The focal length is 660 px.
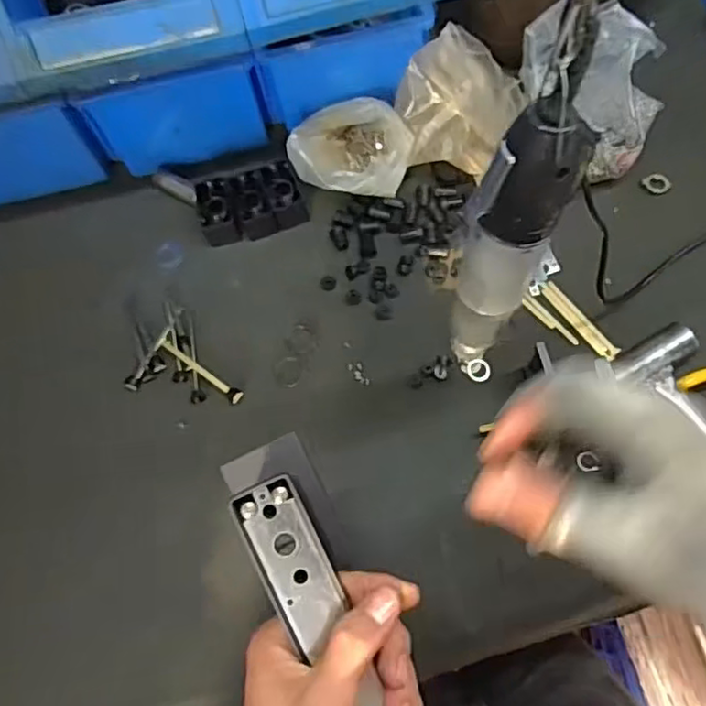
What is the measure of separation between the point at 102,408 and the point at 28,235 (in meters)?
0.200

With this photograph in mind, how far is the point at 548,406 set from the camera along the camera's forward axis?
299 mm

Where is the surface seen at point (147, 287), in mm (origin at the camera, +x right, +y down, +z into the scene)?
(-178, -59, 593)

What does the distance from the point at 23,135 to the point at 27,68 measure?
143mm

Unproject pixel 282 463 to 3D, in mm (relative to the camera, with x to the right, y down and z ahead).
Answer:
(-39, 63, 380)

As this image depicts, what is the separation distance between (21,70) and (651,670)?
0.882 meters

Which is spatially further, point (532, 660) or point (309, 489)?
point (532, 660)

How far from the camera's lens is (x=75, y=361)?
1.874 feet

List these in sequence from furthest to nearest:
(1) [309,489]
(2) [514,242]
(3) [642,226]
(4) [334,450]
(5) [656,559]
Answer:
(3) [642,226] > (4) [334,450] > (1) [309,489] > (2) [514,242] > (5) [656,559]

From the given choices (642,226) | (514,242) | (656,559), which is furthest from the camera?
(642,226)

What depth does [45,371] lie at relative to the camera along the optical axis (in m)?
0.573

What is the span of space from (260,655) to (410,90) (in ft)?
1.503

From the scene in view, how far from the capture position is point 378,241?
0.582 metres

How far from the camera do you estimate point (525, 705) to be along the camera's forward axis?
541mm

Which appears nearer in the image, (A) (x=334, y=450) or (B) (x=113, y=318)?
(A) (x=334, y=450)

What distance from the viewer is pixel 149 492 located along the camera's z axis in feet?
1.673

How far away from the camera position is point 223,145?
634 millimetres

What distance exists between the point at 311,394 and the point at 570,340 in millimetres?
215

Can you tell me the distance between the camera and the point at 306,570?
0.341 metres

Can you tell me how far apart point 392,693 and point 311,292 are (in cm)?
33.9

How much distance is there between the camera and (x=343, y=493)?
49.4 cm

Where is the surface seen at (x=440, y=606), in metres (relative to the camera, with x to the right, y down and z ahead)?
(0.064, 0.180, 0.467)

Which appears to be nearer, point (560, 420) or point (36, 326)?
point (560, 420)
